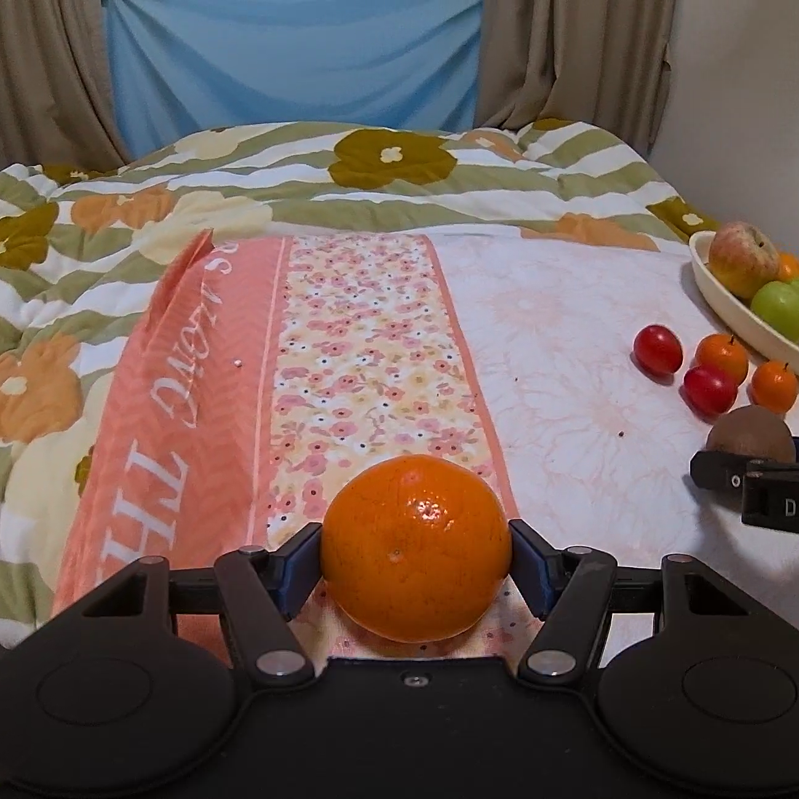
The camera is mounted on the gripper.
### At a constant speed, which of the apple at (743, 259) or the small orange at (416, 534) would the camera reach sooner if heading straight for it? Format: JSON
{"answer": "the small orange"}

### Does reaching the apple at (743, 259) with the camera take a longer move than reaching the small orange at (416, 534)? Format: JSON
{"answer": "yes"}

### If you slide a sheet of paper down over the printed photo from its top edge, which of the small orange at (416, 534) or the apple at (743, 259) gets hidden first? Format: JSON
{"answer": "the apple"}

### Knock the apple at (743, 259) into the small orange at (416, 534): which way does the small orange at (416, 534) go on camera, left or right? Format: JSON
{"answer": "left"}

